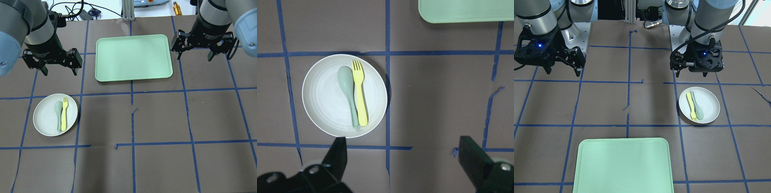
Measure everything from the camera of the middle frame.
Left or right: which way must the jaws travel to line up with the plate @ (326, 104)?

Pretty sure it's left.

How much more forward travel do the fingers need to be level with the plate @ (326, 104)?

Approx. 0.293 metres.

